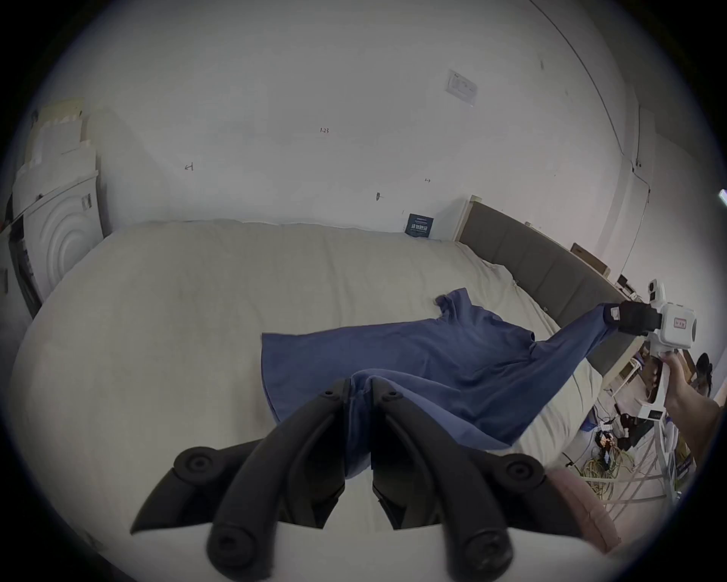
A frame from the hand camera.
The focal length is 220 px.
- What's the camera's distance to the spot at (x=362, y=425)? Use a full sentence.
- Measured from the camera, the spot at (x=362, y=425) is 90 millimeters away.
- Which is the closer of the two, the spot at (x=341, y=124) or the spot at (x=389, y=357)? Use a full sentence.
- Comparing the spot at (x=341, y=124) with the spot at (x=389, y=357), the nearer to the camera is the spot at (x=389, y=357).
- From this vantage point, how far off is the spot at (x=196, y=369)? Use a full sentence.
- Measured from the camera, the spot at (x=196, y=369) is 276 millimeters away.
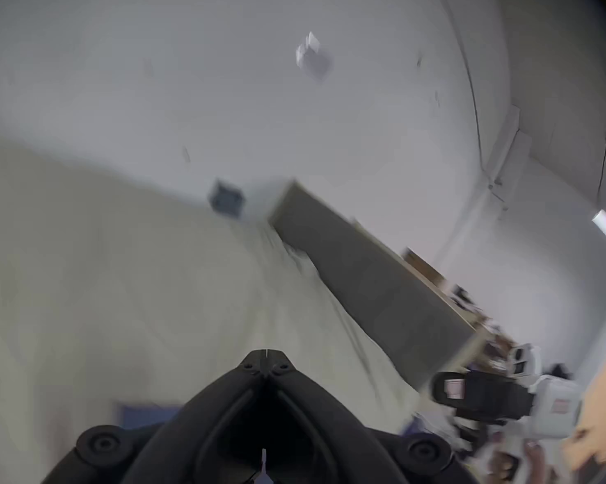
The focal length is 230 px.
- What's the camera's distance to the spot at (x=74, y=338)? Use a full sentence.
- Measured from the camera, the spot at (x=74, y=338) is 211 millimeters away.
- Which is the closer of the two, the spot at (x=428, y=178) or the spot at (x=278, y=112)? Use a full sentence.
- Comparing the spot at (x=428, y=178) with the spot at (x=278, y=112), the nearer to the camera is the spot at (x=278, y=112).
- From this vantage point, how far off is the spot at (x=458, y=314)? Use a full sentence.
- Measured from the camera, the spot at (x=458, y=314) is 632 millimeters away.
